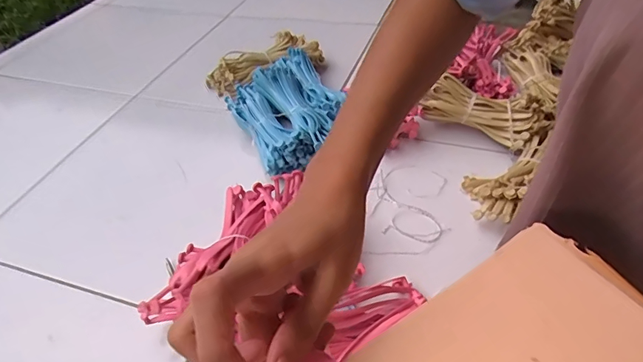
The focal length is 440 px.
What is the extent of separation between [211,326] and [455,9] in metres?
0.263

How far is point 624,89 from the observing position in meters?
0.225

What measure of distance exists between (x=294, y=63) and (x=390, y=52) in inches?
20.58

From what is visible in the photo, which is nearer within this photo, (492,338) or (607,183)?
(492,338)

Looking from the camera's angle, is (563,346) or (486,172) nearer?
(563,346)

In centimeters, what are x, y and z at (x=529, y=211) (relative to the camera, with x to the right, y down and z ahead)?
(13.4, 2.0, 28.6)

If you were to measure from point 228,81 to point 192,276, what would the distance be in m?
0.471

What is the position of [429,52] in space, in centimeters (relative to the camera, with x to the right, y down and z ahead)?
(7.3, -8.7, 30.2)

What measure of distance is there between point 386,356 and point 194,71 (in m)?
0.916

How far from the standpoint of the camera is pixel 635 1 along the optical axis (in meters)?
0.212

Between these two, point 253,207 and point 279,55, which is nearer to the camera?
point 253,207

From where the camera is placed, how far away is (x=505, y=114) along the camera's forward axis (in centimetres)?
64.4

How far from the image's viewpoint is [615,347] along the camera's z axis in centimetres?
21.1

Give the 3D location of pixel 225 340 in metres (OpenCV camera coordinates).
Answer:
(-0.035, 0.059, 0.164)

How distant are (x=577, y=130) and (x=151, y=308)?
0.379m

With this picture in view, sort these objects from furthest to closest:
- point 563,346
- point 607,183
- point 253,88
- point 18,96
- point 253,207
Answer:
point 18,96 → point 253,88 → point 253,207 → point 607,183 → point 563,346

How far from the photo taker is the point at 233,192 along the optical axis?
56.0 centimetres

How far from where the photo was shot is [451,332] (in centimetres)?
22.4

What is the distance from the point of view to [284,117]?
0.710m

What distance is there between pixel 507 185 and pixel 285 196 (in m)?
0.284

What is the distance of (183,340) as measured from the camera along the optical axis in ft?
0.650

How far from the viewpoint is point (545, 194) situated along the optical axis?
0.900ft

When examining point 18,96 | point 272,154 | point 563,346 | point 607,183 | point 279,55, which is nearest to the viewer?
point 563,346
